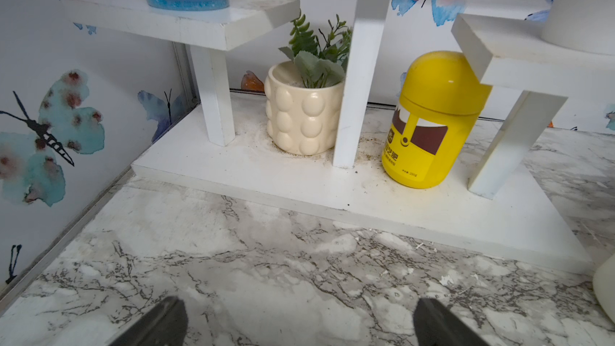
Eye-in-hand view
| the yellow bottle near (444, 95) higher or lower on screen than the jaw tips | Higher. |
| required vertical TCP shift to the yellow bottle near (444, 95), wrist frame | Up: 1.9 inches. |
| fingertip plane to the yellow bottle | 5.9 inches. |
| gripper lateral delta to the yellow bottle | Right: 4.9 inches. |
